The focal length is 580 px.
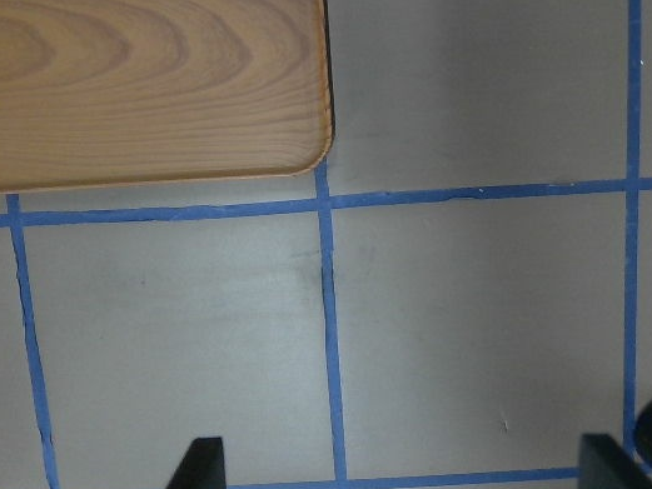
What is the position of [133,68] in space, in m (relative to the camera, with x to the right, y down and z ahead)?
(-0.144, -0.133, 0.440)

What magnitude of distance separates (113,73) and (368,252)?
236 millimetres

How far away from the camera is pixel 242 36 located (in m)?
0.432

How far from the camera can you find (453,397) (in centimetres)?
47.1

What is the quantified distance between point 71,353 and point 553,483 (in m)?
0.413

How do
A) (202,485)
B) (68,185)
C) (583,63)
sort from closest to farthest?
1. (202,485)
2. (583,63)
3. (68,185)

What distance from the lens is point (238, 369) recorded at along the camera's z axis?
47.6 cm

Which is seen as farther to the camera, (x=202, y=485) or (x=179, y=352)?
(x=179, y=352)

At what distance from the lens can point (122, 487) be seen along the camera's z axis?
1.630ft

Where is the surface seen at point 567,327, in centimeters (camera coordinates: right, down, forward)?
(19.5, 6.7, 45.8)

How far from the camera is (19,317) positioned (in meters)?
0.477

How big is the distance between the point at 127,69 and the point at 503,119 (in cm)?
28.7

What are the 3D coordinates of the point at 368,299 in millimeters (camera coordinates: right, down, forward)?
(34, 44, 462)

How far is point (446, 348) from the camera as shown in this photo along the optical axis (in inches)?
18.33

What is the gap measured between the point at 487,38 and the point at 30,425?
0.480m

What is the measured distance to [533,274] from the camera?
453 millimetres

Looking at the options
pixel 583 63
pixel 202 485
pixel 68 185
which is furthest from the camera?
pixel 68 185

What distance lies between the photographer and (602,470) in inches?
5.11

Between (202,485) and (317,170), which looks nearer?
(202,485)

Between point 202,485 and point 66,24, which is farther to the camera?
point 66,24

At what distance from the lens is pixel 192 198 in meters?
0.455

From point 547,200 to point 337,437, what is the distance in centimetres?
25.6

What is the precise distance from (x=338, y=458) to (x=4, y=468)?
0.919 ft
